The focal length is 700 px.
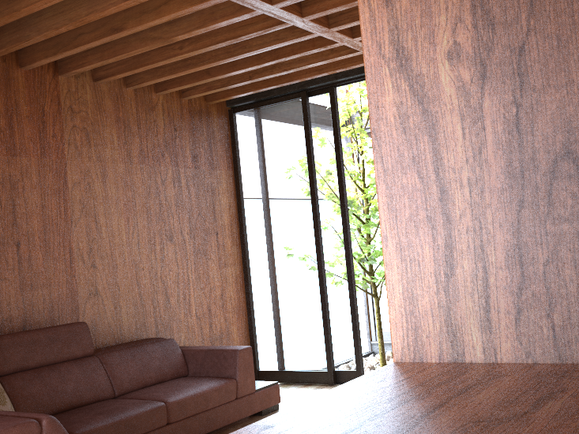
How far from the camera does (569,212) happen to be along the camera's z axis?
71 centimetres

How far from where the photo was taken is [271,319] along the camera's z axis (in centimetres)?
565

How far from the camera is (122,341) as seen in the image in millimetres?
4656

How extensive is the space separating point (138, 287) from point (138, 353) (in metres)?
0.60

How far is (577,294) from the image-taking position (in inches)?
28.0

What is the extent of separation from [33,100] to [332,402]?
407 cm

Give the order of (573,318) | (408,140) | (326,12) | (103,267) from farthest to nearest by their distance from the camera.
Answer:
1. (103,267)
2. (326,12)
3. (408,140)
4. (573,318)

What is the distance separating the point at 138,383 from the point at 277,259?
174 cm

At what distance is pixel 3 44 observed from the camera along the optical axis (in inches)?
152

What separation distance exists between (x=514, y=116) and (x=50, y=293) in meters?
3.92

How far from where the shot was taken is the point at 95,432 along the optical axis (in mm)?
3423

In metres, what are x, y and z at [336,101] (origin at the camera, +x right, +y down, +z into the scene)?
(0.36, -0.88, 5.35)

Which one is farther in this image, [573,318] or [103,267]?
[103,267]

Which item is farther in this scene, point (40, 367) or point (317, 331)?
point (317, 331)

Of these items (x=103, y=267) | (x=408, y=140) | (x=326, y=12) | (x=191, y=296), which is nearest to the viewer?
(x=408, y=140)

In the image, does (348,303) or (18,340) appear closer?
(18,340)

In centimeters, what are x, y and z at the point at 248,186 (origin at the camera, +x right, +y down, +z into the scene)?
(-34, -25, 576)

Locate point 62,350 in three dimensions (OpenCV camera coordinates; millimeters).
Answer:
(-1276, 755, 3975)

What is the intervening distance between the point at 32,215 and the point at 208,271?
158cm

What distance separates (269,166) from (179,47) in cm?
158

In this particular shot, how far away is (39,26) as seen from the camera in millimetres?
3691

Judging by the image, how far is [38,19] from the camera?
370cm

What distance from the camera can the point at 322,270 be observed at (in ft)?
17.6
